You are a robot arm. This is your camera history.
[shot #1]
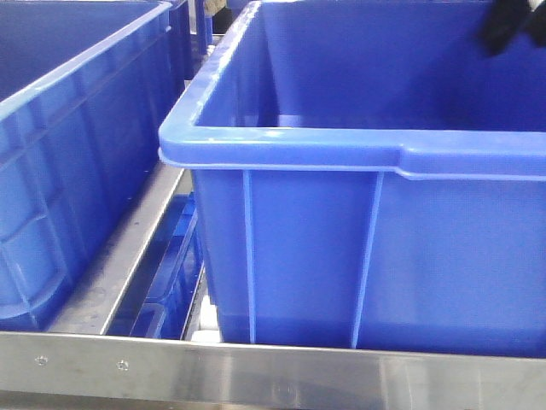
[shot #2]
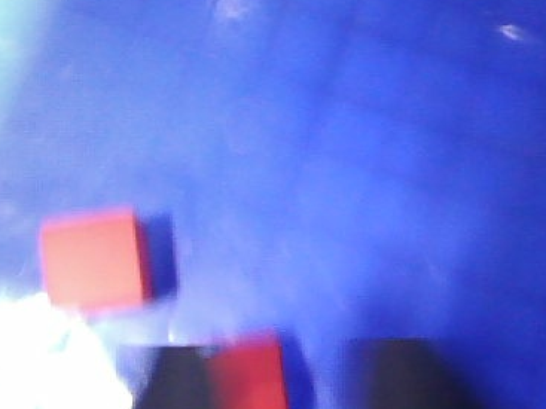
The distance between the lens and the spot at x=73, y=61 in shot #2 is 13.5 inches.
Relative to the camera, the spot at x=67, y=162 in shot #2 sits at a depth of 13.1 inches.
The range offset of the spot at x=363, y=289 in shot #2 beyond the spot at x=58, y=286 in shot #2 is 1.7 inches.
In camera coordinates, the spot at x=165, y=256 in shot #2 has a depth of 12.8 inches.
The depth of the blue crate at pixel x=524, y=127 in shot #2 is 13.6 inches.
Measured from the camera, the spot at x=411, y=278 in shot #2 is 12.8 inches away.
